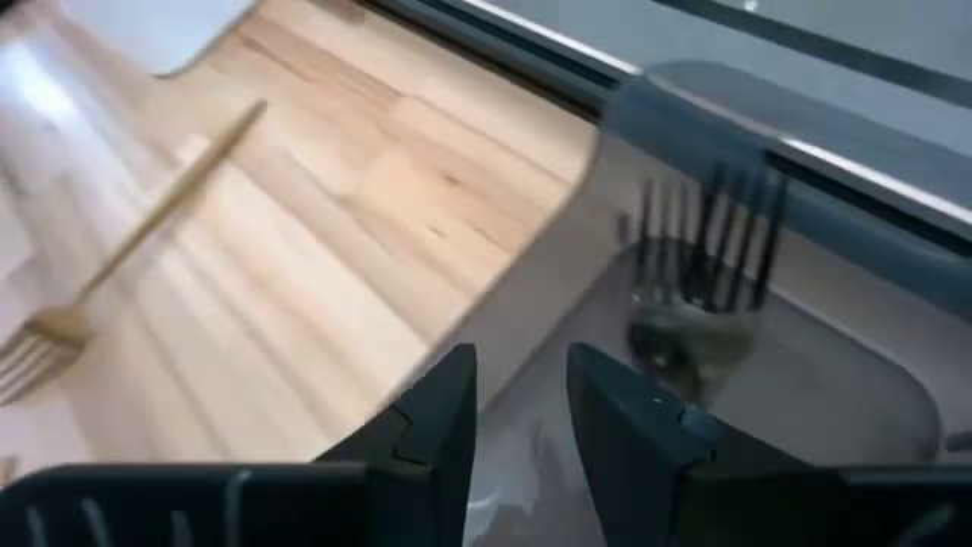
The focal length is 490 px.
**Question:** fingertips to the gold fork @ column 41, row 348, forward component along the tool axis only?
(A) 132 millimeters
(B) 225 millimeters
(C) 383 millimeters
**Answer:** (A) 132 millimeters

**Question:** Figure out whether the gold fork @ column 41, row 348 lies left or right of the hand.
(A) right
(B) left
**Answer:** (B) left

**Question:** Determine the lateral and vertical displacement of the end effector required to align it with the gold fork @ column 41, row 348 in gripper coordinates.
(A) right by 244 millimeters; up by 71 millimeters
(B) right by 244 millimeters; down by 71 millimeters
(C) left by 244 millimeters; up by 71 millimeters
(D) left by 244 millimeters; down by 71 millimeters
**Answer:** (D) left by 244 millimeters; down by 71 millimeters

